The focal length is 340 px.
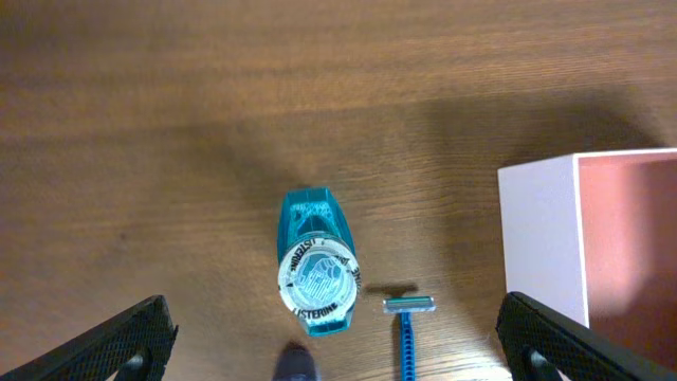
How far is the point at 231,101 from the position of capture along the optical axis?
0.980 ft

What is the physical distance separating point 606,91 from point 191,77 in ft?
1.279

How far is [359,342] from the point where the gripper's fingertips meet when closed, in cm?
22.6

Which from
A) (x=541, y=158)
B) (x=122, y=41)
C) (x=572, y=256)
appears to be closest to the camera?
(x=572, y=256)

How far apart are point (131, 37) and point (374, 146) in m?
0.231

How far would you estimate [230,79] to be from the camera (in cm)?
29.9

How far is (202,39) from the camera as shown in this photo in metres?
0.299

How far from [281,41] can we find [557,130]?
0.888 ft

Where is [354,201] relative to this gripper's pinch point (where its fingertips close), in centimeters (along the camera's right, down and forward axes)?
(1.5, -2.5, 20.9)

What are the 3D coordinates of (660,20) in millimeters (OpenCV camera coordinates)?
(321, -170, 341)

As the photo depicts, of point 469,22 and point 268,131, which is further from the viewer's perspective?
point 469,22

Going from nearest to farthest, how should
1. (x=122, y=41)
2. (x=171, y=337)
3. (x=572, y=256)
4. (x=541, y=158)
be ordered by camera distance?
(x=171, y=337) → (x=572, y=256) → (x=122, y=41) → (x=541, y=158)

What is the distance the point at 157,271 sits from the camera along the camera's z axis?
28.7 centimetres

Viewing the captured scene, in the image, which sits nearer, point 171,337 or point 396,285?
point 171,337

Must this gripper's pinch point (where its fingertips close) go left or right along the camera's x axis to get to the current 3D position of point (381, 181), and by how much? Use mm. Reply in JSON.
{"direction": "right", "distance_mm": 38}

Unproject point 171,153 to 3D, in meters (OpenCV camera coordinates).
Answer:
(-0.143, -0.032, 0.292)

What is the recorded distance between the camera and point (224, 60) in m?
0.300

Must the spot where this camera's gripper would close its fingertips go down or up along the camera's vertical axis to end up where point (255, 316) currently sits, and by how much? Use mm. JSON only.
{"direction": "down", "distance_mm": 73}

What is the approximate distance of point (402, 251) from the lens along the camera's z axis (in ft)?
1.002

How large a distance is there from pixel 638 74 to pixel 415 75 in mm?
226

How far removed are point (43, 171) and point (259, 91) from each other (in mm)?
191

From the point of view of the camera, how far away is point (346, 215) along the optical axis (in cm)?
30.3

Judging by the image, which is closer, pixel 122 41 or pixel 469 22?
pixel 122 41

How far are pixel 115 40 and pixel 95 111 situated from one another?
2.51 inches

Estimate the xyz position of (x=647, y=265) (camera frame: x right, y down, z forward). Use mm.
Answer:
(295, 71, 325)

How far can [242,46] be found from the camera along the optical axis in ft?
0.990

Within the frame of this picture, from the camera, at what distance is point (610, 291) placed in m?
0.320
